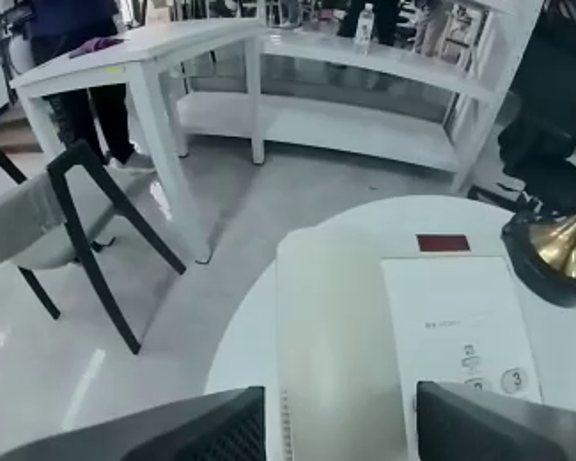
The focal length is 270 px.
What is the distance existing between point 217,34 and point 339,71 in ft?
4.028

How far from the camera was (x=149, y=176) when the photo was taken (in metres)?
1.568

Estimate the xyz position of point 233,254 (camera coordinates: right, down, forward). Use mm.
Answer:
(-238, 101, 1161)

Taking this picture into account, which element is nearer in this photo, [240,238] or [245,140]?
[240,238]

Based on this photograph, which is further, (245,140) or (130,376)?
(245,140)

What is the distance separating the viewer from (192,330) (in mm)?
932

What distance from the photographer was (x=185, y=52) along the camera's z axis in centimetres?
68.7

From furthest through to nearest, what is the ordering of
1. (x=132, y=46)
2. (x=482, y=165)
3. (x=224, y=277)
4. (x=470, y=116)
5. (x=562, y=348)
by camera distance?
(x=482, y=165) → (x=470, y=116) → (x=224, y=277) → (x=132, y=46) → (x=562, y=348)

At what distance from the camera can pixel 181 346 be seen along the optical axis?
0.893m

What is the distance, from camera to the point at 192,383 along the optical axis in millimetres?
807

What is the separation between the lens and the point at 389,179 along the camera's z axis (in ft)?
4.927

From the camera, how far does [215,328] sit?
0.937 metres

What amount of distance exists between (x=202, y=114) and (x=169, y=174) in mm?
1144

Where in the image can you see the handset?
(344, 396)

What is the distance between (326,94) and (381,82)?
40.5 cm

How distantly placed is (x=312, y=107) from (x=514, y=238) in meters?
1.793

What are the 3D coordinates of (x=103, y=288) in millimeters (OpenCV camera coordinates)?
(-510, 145, 676)

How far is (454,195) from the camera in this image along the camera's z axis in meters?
1.399
